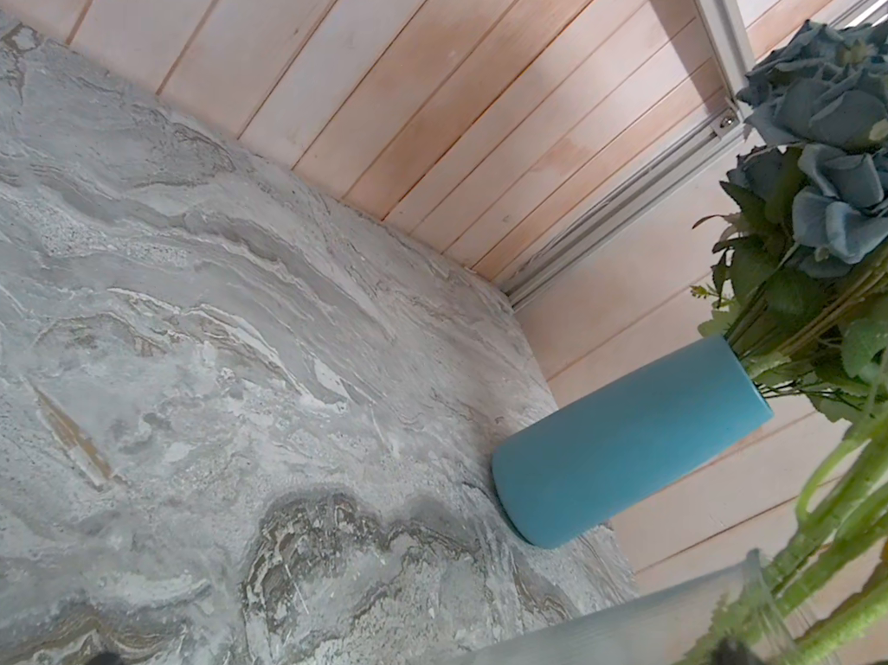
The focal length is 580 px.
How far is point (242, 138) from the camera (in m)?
0.55
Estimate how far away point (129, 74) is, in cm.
46.5
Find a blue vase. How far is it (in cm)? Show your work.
Pixel: (584, 463)
Endpoints: (503, 509), (745, 373)
Apparent size = sqrt((745 - 503)**2 + (509 - 373)**2) = 278 px
Actual size ~ 21.1 cm
Depth = focal length * actual size / apparent size = 580 * 21.1 / 278 = 44.0 cm
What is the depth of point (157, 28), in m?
0.45
